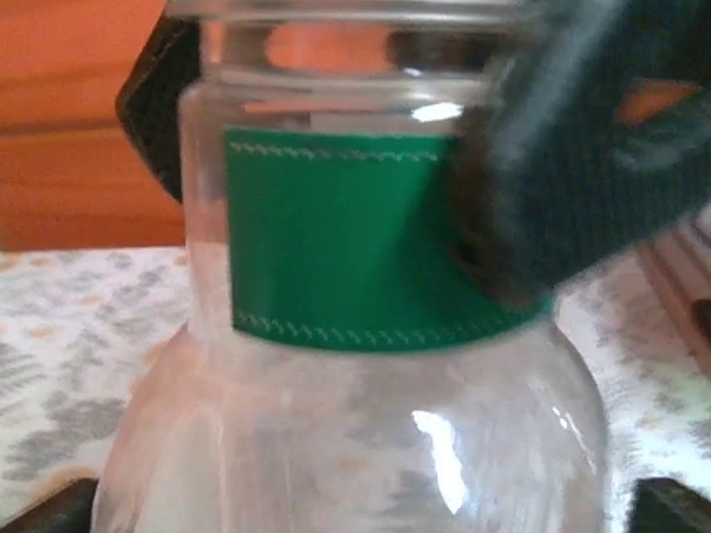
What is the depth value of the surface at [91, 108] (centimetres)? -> 68.2 centimetres
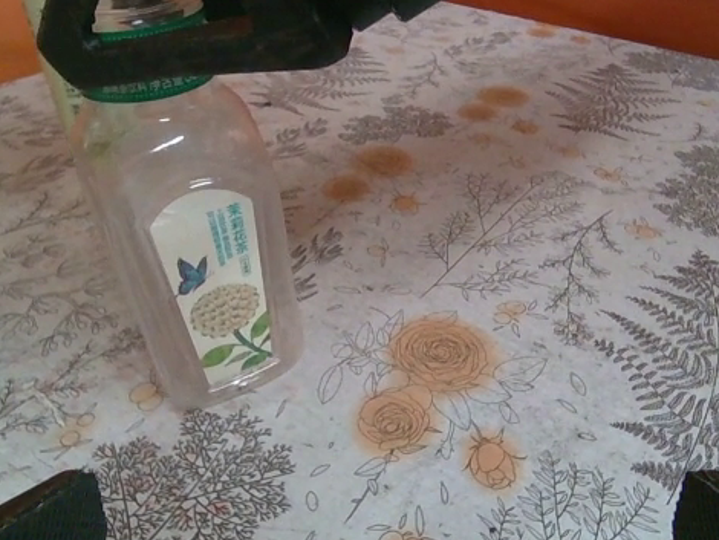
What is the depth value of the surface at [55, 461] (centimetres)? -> 21.1 centimetres
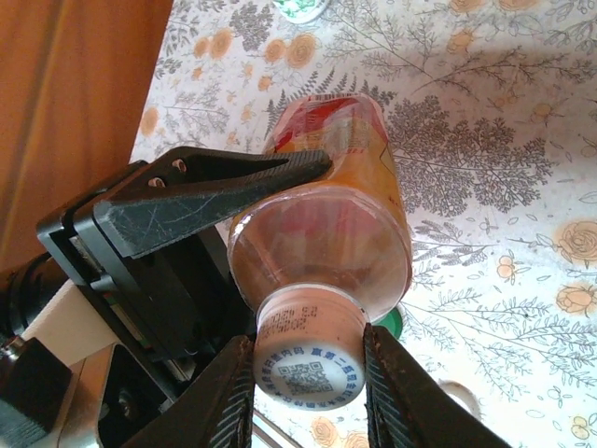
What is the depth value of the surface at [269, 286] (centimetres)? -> 12.2 centimetres
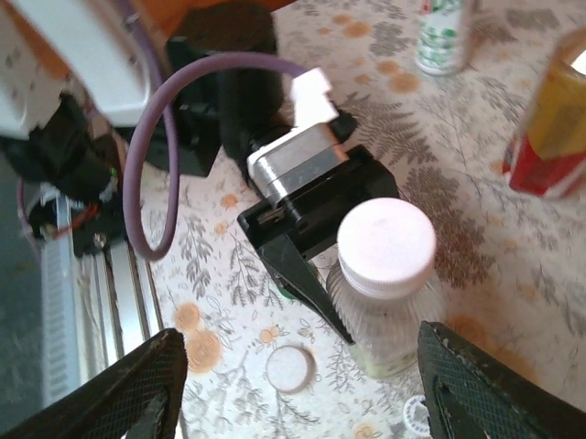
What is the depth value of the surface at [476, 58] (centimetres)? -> 46.9 centimetres
